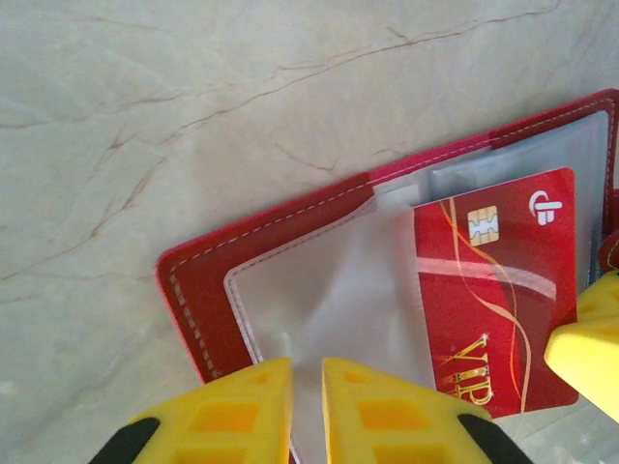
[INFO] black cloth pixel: black cloth not found
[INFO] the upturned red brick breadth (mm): not visible
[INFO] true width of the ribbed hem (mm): not visible
